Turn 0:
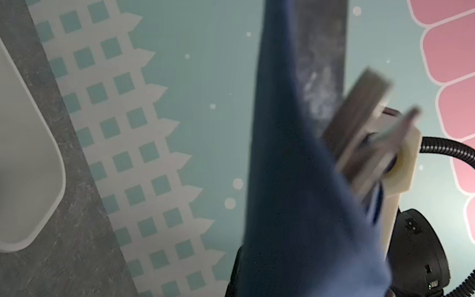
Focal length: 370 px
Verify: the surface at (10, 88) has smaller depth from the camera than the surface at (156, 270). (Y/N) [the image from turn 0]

Y.

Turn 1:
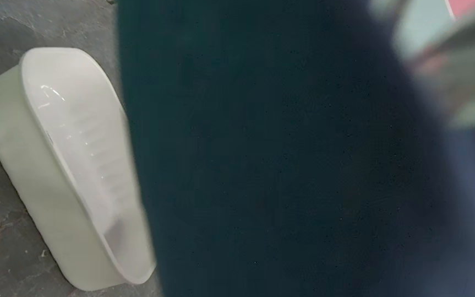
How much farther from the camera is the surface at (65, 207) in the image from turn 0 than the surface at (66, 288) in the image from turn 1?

135 millimetres.

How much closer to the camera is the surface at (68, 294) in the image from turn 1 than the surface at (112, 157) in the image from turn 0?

295 millimetres.

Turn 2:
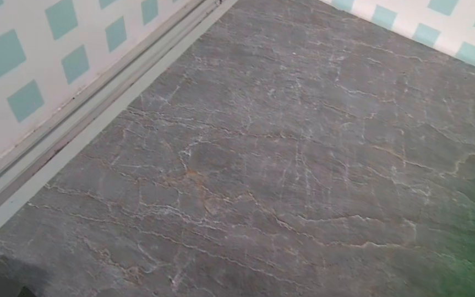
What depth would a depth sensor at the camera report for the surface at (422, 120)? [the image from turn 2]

360 millimetres.

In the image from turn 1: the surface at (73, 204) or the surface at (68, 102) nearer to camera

The surface at (73, 204).

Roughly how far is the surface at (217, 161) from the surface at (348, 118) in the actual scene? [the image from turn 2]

137 millimetres.

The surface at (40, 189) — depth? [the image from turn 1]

360 millimetres.

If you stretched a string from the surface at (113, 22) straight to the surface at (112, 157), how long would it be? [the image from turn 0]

222 millimetres.

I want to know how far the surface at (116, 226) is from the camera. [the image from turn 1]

501 millimetres.

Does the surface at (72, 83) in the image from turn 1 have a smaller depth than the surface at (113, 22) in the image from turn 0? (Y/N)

Y.

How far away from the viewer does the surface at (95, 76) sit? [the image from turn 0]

675 millimetres.

